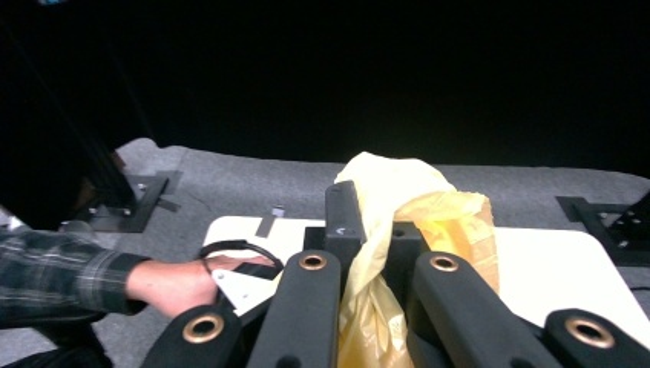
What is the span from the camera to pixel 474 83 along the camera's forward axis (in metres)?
1.05

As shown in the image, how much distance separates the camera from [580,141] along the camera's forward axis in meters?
1.18

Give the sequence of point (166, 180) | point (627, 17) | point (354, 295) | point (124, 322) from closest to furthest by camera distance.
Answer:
point (354, 295), point (627, 17), point (124, 322), point (166, 180)

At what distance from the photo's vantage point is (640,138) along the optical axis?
116.0 centimetres

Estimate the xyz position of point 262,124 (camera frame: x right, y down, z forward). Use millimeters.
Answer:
(-226, -216, 1225)

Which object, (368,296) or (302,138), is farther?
(302,138)

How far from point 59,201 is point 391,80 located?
4.041ft

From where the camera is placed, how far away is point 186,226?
1.31 metres

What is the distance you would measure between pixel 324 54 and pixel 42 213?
3.538 feet

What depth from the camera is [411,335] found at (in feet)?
0.25

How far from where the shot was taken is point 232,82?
111.0cm

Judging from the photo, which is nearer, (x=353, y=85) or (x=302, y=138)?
(x=353, y=85)

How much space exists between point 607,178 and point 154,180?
2.03 m

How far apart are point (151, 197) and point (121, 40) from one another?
2.044 feet

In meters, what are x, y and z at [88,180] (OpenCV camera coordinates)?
(-0.910, -0.014, 1.273)

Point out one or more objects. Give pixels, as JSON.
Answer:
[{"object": "bag", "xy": [434, 210]}]

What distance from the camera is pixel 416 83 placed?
3.488 ft

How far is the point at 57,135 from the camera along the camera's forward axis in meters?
1.09
